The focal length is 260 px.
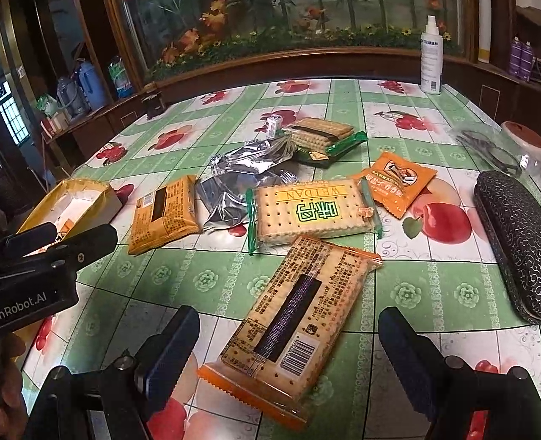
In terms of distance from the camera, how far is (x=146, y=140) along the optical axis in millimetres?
484

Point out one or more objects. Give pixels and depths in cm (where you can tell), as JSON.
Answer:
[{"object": "green-wrapped cracker pack", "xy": [323, 136], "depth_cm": 27.0}, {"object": "clear bag", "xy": [488, 149]}, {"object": "white spray bottle", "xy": [431, 56], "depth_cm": 36.1}, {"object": "long orange-edged cracker pack", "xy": [297, 323], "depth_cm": 14.2}, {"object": "WEIDAN cracker pack", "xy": [310, 213], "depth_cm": 19.6}, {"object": "orange packet", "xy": [401, 182], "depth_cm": 22.4}]

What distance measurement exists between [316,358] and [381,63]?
125.8 cm

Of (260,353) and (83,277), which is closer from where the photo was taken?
(260,353)

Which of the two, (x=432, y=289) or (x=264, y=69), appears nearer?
(x=432, y=289)

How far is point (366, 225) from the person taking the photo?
191mm

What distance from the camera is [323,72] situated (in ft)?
3.520

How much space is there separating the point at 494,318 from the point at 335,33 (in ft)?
4.199

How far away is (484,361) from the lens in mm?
105

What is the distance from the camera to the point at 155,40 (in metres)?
1.123

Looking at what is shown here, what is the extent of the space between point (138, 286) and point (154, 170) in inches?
8.35

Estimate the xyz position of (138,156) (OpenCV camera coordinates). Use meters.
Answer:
(-0.247, -0.122, 0.432)

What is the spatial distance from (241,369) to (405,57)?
130.8 centimetres

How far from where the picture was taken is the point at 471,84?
2.815 ft

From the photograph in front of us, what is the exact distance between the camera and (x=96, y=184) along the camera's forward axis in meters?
0.317

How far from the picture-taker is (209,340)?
0.534 ft

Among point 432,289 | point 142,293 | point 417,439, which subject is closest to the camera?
point 417,439

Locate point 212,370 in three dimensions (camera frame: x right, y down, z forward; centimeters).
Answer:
(-3.6, 9.0, 13.6)
